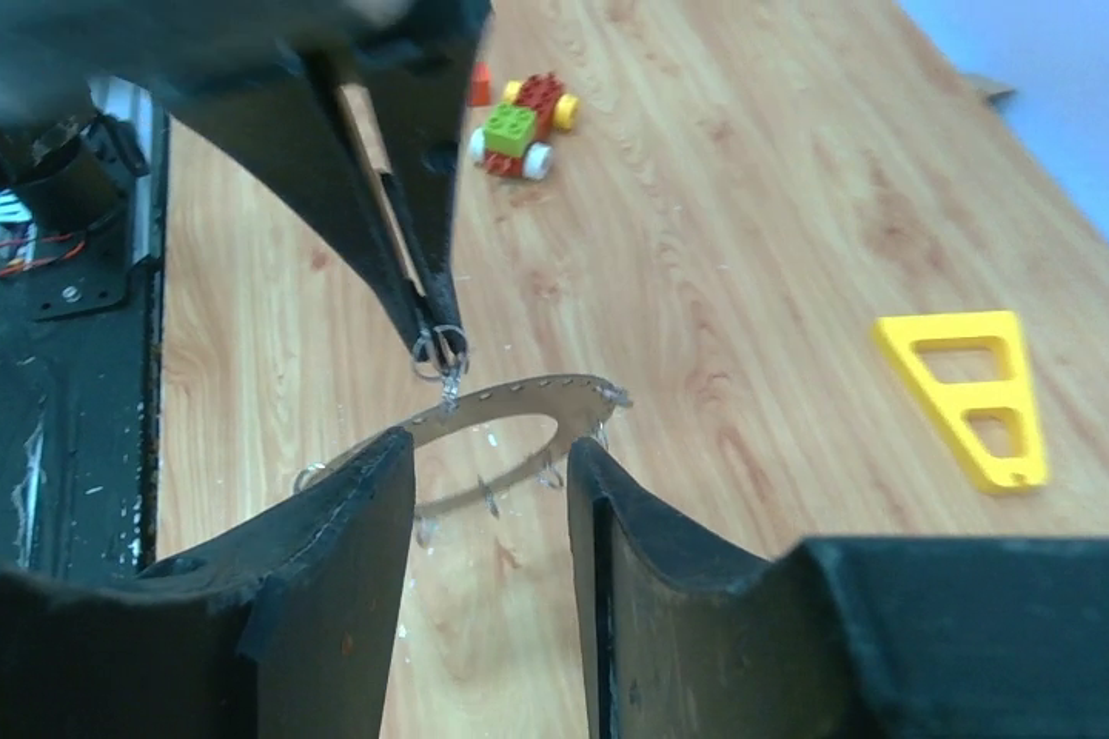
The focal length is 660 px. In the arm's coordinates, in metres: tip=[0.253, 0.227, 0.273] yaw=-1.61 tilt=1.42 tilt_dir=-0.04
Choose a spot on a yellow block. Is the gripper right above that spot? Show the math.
Yellow block: pixel (951, 331)
Where the gripper would land: (490, 636)
Error right in the image ≈ 0.308 m
Error up in the image ≈ 0.190 m
Image right, in the arm's axes = (cos(yaw), sin(yaw)) = (cos(-1.61), sin(-1.61)) = (-0.039, -0.999)
Image up, in the arm's axes = (-sin(yaw), cos(yaw)) = (0.999, -0.039)
Move = error right · image right + error up · image up = 0.308 · (-0.039, -0.999) + 0.190 · (0.999, -0.039) = (0.178, -0.315) m
New position = tip + move = (0.253, 0.227) + (0.178, -0.315) = (0.431, -0.088) m
Distance to move = √(0.178² + (-0.315)²) = 0.362 m
Lined up (within 0.02 m)? 0.362 ≥ 0.02, so no
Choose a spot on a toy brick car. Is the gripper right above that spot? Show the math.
Toy brick car: pixel (510, 150)
Where the gripper would land: (490, 636)
Error right in the image ≈ 0.006 m
Error up in the image ≈ 0.346 m
Image right, in the arm's axes = (cos(yaw), sin(yaw)) = (cos(-1.61), sin(-1.61)) = (-0.039, -0.999)
Image up, in the arm's axes = (-sin(yaw), cos(yaw)) = (0.999, -0.039)
Move = error right · image right + error up · image up = 0.006 · (-0.039, -0.999) + 0.346 · (0.999, -0.039) = (0.345, -0.019) m
New position = tip + move = (0.253, 0.227) + (0.345, -0.019) = (0.598, 0.208) m
Distance to move = √(0.345² + (-0.019)²) = 0.346 m
Lined up (within 0.02 m)? 0.346 ≥ 0.02, so no
